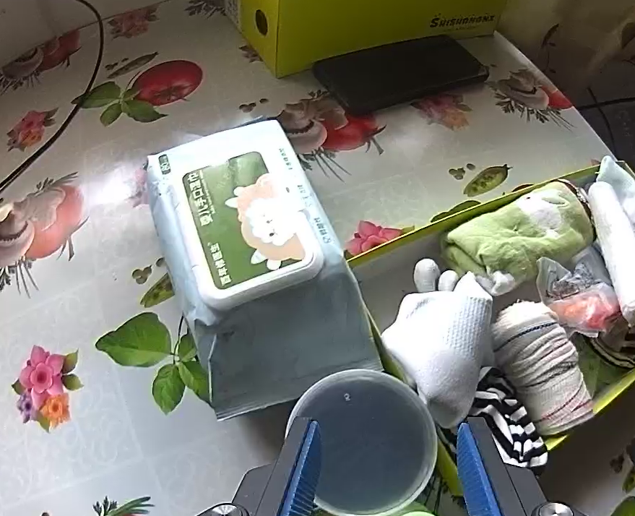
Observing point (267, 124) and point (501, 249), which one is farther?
point (267, 124)

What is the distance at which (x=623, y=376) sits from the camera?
9.78 inches

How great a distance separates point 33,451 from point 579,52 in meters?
0.698

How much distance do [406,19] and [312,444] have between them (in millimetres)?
407

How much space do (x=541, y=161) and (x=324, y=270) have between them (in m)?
0.256

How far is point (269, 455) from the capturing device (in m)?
0.237

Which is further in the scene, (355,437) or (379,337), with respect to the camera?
(379,337)

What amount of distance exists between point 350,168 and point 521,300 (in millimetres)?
161

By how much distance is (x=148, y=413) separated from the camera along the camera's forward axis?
0.245m

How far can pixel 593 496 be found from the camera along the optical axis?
224mm

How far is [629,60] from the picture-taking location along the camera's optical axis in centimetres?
66.0

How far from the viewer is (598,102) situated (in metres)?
0.620

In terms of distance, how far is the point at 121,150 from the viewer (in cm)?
34.1

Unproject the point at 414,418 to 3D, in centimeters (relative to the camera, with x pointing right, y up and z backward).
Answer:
(4.5, -7.5, -19.5)

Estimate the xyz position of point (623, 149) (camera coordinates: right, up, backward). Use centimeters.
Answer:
(51.4, 20.8, -61.9)

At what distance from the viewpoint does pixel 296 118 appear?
362mm

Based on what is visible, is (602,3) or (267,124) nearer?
(267,124)
